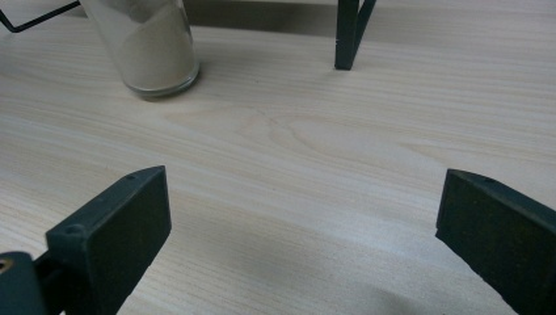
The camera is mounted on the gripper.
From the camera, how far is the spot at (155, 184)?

Approx. 84 millimetres

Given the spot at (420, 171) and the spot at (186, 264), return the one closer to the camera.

The spot at (186, 264)

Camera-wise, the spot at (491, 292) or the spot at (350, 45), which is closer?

The spot at (491, 292)

